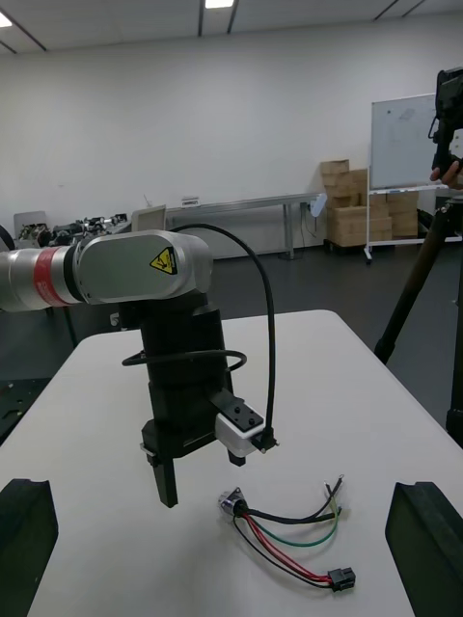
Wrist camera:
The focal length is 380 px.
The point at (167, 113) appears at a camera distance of 4.37 meters.
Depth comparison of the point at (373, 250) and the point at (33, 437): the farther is the point at (373, 250).
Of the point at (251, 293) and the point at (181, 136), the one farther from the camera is the point at (181, 136).
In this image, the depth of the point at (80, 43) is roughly 4.17 meters.
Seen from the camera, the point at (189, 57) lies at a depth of 4.23 meters.
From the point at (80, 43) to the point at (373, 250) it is 4.18 meters.
